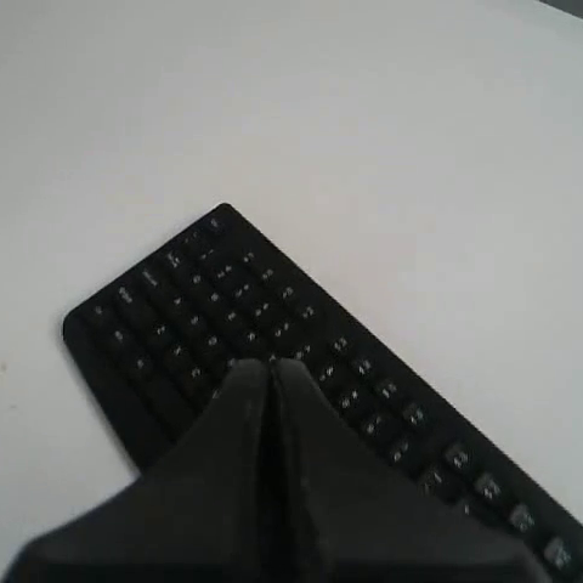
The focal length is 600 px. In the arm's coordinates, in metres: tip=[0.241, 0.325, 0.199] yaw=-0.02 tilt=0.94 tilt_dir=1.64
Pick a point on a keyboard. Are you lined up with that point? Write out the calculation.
Keyboard: pixel (219, 298)
Going straight down, the gripper lands at: (301, 573)
Offset right in the picture ≈ -0.047 m
Offset up in the picture ≈ 0.151 m
Picture right, in the arm's axes = (cos(yaw), sin(yaw)) = (cos(-0.02), sin(-0.02)) = (1.000, -0.020)
Picture up, in the arm's axes = (-sin(yaw), cos(yaw)) = (0.020, 1.000)
Move = offset right * picture right + offset up * picture up = -0.047 * (1.000, -0.020) + 0.151 * (0.020, 1.000) = (-0.044, 0.152) m
Goal = tip + move = (0.241, 0.325) + (-0.044, 0.152) = (0.197, 0.477) m
Distance to move = sqrt((-0.044)^2 + 0.152^2) = 0.158 m
Lined up (within 0.02 m)? 0.158 >= 0.02, so no
